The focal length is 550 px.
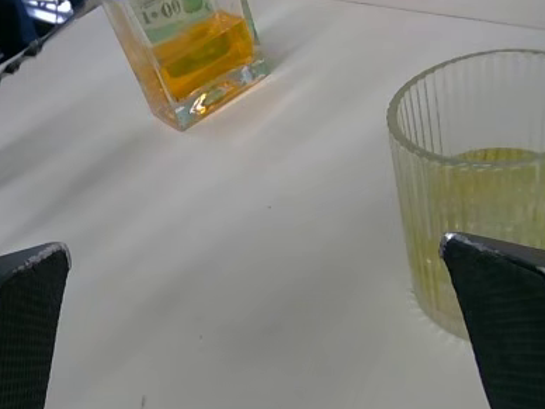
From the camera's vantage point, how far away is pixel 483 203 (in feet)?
0.597

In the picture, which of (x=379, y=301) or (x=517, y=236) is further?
(x=379, y=301)

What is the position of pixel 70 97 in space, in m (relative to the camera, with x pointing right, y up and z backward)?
(-0.195, 0.103, -0.517)

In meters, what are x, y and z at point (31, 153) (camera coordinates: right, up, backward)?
(-0.206, 0.043, -0.453)

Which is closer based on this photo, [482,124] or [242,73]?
[482,124]

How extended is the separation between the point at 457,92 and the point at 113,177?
0.825ft

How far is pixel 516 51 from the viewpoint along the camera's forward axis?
8.46 inches

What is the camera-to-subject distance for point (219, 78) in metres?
0.415

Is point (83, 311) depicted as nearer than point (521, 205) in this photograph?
No

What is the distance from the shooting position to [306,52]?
0.454m

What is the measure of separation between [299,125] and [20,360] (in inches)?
12.52

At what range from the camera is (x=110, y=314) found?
0.287m

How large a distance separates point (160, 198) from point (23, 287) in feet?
0.935

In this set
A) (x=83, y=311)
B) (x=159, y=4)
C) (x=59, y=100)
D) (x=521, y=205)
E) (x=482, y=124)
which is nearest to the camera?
(x=521, y=205)

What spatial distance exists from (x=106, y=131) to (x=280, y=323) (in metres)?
0.262

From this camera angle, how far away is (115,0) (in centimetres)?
36.6

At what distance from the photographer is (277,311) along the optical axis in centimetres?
26.4

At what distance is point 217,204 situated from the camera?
336 mm

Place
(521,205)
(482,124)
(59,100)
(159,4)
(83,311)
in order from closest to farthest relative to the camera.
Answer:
1. (521,205)
2. (482,124)
3. (83,311)
4. (159,4)
5. (59,100)

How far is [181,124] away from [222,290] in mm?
171

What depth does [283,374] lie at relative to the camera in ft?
0.781

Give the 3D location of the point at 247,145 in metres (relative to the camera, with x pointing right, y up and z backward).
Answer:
(-0.018, 0.040, -0.377)

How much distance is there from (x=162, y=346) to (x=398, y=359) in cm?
10.9
